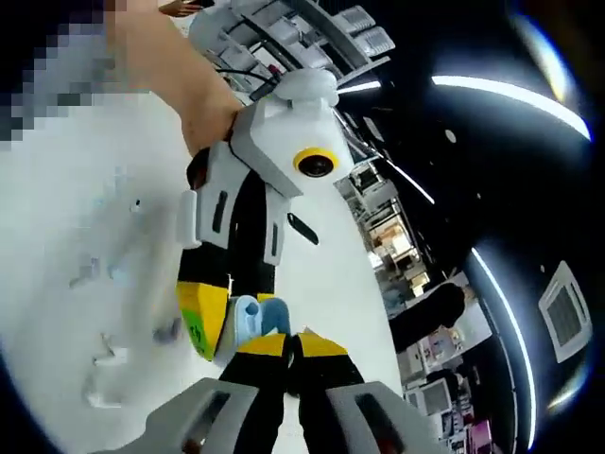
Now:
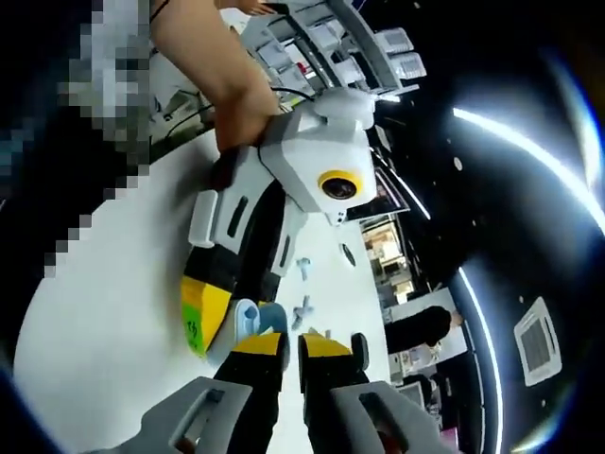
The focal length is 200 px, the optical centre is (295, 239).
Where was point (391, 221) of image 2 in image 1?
[397, 214]
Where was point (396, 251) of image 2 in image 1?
[407, 244]
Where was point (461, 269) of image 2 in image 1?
[474, 248]
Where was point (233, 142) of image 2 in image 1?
moved
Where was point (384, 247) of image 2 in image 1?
[394, 242]
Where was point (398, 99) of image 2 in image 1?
[378, 84]
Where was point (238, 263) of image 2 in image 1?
moved
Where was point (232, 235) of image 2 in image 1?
moved
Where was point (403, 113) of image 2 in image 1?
[386, 98]
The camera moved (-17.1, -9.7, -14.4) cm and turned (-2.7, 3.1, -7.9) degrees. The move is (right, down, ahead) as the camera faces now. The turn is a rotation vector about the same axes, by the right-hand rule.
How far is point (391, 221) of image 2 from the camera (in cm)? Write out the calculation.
Same point in image 1: (397, 214)
Lens distortion: too large to triangulate
Estimated depth ≈ 543.5 cm
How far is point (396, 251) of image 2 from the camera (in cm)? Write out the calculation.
Same point in image 1: (407, 244)
Lens distortion: too large to triangulate
Estimated depth ≈ 520.8 cm
